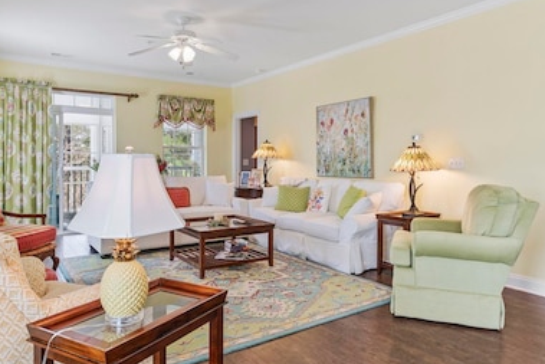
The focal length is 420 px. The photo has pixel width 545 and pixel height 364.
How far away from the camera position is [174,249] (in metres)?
4.82

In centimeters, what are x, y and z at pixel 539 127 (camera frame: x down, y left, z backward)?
(-47, -226, -349)

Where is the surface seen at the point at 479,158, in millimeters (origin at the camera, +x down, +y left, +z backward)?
(-224, -1964, -3941)

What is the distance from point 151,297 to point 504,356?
2066 mm

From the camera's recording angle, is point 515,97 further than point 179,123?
No

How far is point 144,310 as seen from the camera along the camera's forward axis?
5.09 ft

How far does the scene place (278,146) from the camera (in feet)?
22.0

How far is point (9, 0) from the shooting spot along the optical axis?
3.82 meters

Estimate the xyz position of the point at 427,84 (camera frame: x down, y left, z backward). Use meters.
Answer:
(-1.04, -1.65, -4.38)

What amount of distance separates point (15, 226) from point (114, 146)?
2.83m

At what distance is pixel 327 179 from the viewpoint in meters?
5.73

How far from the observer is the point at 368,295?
11.5 feet

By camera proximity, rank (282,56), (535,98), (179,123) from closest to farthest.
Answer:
(535,98), (282,56), (179,123)

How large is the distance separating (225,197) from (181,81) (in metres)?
2.41

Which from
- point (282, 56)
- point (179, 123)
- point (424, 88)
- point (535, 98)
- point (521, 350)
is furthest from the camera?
point (179, 123)

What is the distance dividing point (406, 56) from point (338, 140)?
1.39 m

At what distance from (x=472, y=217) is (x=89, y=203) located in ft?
8.43

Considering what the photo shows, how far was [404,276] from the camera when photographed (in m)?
3.04

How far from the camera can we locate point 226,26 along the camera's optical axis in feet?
14.6

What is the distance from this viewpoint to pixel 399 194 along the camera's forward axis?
452 cm

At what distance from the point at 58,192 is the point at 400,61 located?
5.23 metres

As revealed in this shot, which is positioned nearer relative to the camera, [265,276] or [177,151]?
[265,276]

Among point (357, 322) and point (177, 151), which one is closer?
point (357, 322)
